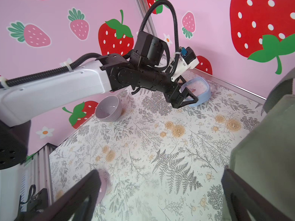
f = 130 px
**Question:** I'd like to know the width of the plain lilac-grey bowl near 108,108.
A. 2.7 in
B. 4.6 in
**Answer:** B. 4.6 in

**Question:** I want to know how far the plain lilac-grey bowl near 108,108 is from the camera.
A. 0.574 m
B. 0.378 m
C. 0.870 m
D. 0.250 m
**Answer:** A. 0.574 m

